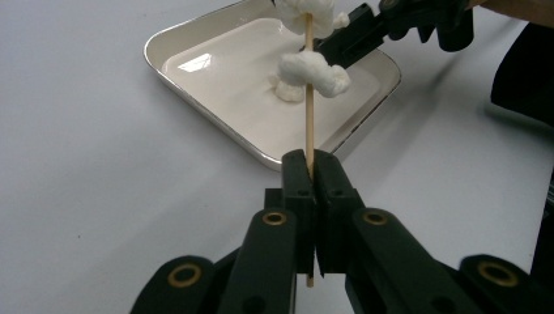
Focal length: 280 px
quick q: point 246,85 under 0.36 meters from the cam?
yes
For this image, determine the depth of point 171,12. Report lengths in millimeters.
That's 253 millimeters.
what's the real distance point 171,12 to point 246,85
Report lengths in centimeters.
~11.6 centimeters
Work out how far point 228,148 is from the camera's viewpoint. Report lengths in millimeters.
Point 228,148 sits about 174 millimeters away.
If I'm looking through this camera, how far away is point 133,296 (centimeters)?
It's about 12.1 centimeters away.
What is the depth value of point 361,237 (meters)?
Depth: 0.060 meters.
